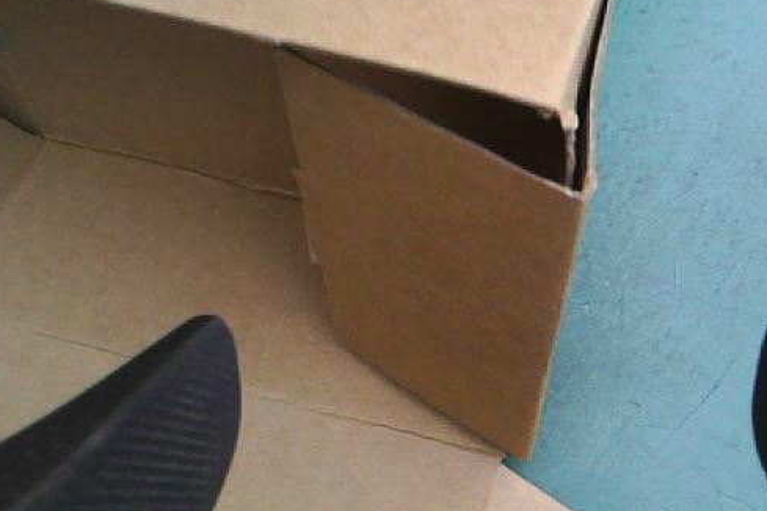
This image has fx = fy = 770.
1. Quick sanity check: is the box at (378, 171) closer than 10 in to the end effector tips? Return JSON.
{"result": true}
